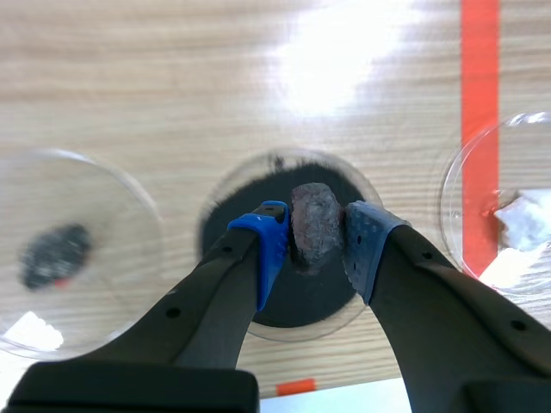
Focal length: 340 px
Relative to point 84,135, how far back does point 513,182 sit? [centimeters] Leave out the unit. 2.7
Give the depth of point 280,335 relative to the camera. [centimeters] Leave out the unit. 18.1
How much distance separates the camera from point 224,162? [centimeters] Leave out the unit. 17.4
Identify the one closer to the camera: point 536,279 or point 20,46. point 20,46
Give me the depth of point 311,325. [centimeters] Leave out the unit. 18.3
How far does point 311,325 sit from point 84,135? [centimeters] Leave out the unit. 15.2
